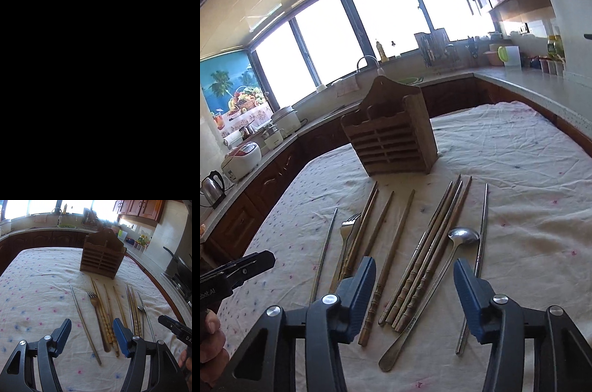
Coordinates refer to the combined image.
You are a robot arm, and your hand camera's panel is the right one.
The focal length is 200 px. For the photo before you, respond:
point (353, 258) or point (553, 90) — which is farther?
point (553, 90)

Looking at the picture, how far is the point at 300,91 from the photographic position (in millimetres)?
1939

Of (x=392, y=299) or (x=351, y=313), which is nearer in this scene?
(x=351, y=313)

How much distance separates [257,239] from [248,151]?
1.034 meters

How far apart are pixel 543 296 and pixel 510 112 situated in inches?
19.22

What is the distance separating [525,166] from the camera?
10.51 inches

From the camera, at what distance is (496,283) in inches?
6.15

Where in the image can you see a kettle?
(214, 186)

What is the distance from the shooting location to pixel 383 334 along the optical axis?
0.157 meters

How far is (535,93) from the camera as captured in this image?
1.288ft

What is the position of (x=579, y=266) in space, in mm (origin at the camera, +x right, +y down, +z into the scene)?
(177, 66, 122)

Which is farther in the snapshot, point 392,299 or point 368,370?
point 392,299

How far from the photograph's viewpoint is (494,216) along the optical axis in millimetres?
219

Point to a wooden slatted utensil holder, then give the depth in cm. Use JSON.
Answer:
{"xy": [391, 141], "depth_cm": 33.6}

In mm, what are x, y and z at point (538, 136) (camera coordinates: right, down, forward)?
(288, -131, 318)

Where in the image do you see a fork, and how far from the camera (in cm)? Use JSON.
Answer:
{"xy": [348, 229], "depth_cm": 28.8}

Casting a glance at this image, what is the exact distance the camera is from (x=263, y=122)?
6.063 feet

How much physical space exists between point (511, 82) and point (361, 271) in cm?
77.3

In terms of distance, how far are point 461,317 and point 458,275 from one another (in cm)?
8.1

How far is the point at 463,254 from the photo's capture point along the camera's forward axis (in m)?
0.196

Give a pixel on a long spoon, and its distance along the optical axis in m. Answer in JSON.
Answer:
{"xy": [441, 269], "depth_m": 0.193}
